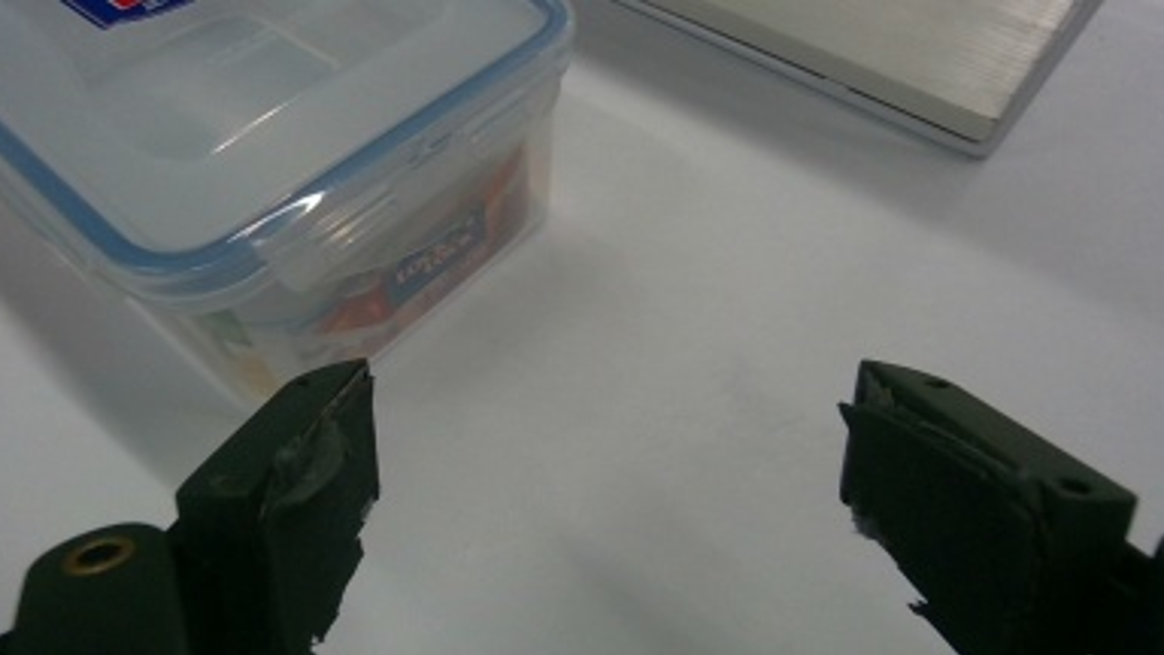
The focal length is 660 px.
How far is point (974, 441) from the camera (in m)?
0.074
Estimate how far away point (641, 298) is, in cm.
20.1
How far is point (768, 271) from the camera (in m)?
0.207
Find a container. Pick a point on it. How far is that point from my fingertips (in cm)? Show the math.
Where the fingertips would meet: at (605, 401), depth ≈ 11.2 cm
Container: at (262, 168), depth ≈ 13.0 cm
Ahead = object depth − fingertip depth = 13.0 − 11.2 = 1.8 cm
Right of the fingertips ≈ -6.7 cm
Down from the fingertips ≈ -4.5 cm
Distance = √(ahead² + right² + down²) = √(1.8² + (-6.7)² + (-4.5)²) = 8.3 cm
